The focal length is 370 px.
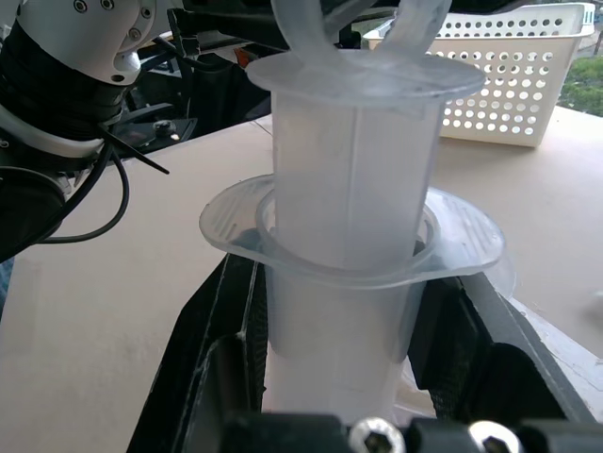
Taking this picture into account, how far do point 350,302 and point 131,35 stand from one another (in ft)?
0.595

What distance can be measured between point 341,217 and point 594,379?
22.7 cm

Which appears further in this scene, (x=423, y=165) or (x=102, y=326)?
(x=102, y=326)

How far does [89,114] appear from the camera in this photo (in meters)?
0.209

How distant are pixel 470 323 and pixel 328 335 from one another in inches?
1.09

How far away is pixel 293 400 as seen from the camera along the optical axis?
0.092 metres

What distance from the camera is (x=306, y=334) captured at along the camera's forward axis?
0.261 ft

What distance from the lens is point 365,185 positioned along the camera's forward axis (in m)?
0.062

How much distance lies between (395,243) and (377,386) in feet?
0.129

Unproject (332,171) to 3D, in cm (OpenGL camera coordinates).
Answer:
(0.6, 0.9, -6.2)

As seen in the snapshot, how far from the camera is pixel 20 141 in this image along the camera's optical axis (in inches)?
8.09

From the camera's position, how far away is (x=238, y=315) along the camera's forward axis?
64 mm

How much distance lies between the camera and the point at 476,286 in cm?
6.8

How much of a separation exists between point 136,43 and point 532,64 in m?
0.397

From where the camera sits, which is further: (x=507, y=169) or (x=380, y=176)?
(x=507, y=169)

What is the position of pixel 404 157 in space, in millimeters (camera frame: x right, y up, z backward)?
(18, 11, -61)

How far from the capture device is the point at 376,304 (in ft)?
0.233

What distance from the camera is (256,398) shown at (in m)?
0.071

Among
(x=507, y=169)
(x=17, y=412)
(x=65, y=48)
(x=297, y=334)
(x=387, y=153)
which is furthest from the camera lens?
(x=507, y=169)

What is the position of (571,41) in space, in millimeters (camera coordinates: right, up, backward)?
(271, 181, -361)

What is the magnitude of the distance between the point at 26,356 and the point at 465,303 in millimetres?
345

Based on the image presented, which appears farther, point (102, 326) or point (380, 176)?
point (102, 326)

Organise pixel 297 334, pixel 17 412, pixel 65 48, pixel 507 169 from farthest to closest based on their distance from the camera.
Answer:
pixel 507 169 > pixel 17 412 > pixel 65 48 > pixel 297 334
